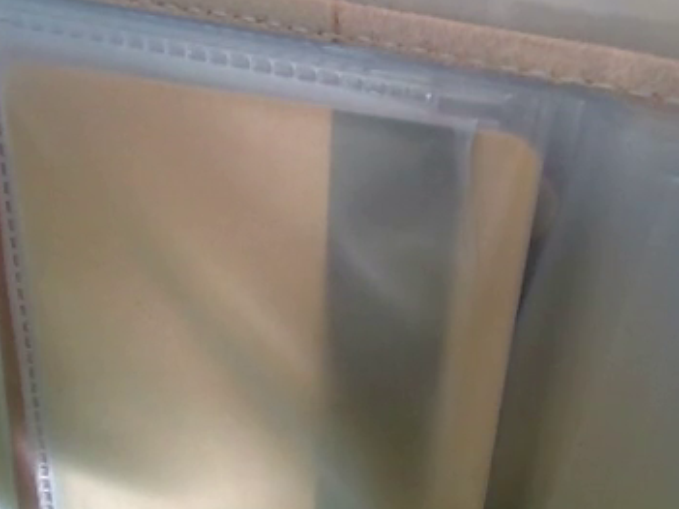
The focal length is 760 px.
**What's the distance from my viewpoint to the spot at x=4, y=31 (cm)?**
9.0 centimetres

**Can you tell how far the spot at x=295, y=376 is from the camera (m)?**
0.086 metres

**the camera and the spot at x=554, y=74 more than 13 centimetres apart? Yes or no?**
No

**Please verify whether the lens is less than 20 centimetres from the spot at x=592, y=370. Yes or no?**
Yes

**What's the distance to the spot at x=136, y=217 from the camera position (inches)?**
3.5 inches

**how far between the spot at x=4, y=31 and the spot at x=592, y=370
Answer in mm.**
74 millimetres

